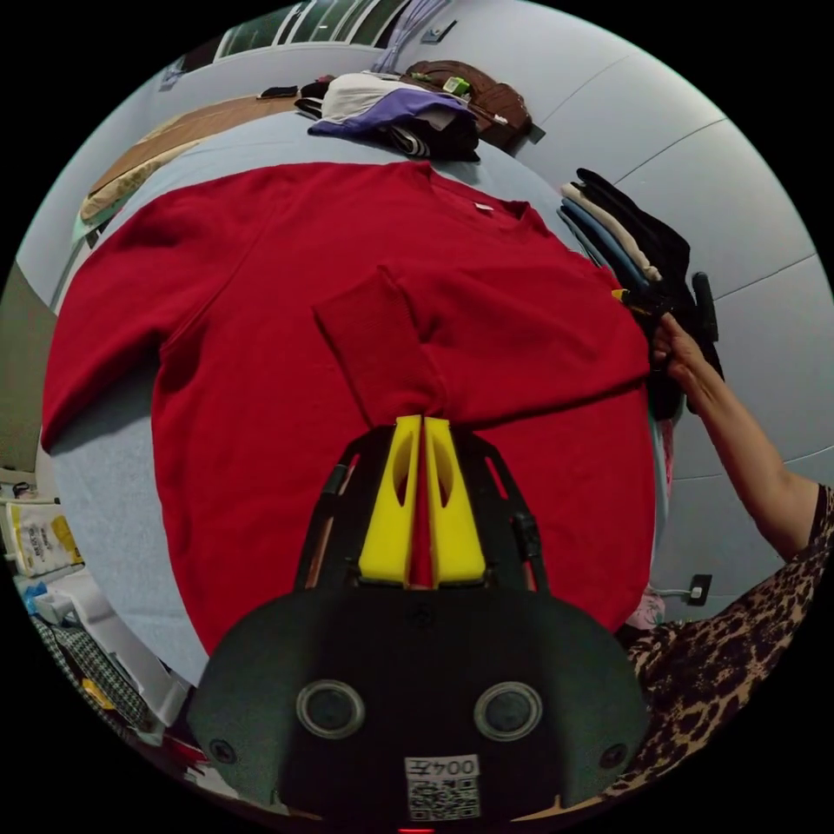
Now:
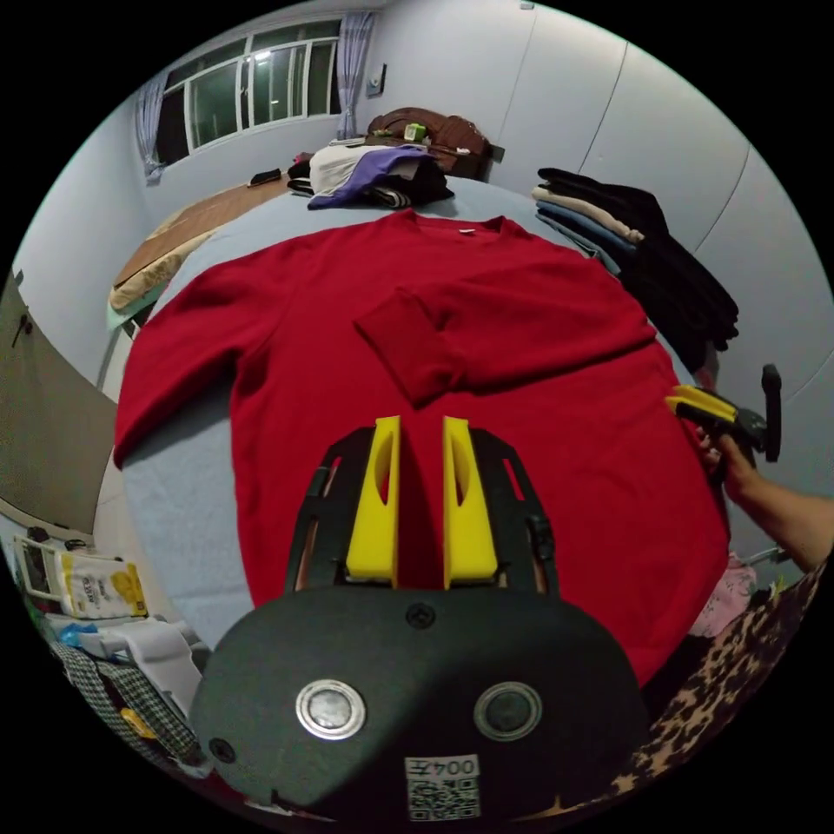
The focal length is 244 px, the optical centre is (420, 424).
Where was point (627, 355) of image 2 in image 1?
[608, 398]
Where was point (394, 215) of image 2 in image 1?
[407, 163]
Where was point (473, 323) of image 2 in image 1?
[465, 337]
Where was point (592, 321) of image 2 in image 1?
[587, 354]
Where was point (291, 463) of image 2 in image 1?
[222, 490]
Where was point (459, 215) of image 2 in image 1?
[479, 184]
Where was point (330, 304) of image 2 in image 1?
[293, 268]
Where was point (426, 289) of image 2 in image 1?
[419, 280]
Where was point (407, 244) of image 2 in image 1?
[410, 204]
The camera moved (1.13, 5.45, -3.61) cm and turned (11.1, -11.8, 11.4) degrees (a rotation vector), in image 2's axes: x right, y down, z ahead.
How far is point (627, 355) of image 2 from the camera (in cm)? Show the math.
Match in image 1: (608, 398)
Lens distortion: too large to triangulate
Depth by eye: about 26.5 cm
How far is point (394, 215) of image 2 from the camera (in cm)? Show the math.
Match in image 1: (407, 163)
Lens distortion: too large to triangulate
Depth by eye: about 31.1 cm
